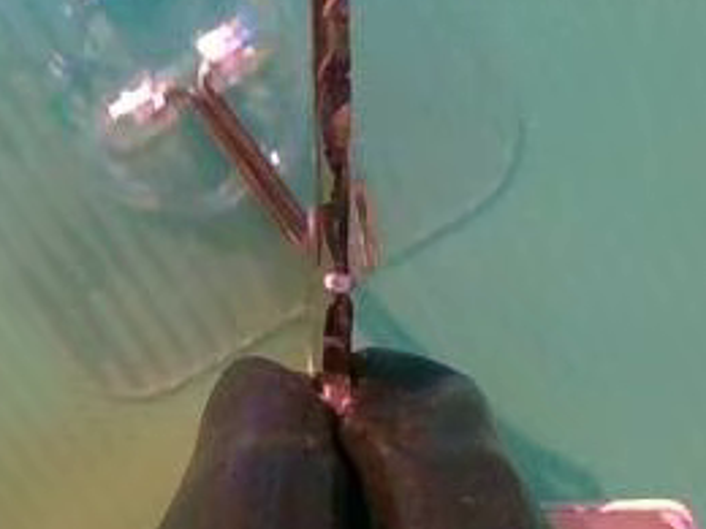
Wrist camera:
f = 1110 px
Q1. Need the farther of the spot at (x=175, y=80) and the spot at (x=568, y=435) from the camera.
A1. The spot at (x=568, y=435).

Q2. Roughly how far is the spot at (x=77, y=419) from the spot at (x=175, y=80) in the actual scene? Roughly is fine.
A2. Approximately 40 mm.

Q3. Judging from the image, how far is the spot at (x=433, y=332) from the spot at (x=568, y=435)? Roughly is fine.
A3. Approximately 22 mm.

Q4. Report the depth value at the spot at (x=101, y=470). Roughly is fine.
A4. Approximately 124 mm.

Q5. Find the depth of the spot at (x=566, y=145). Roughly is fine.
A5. Approximately 118 mm.

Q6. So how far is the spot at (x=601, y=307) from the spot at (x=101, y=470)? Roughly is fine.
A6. Approximately 59 mm.

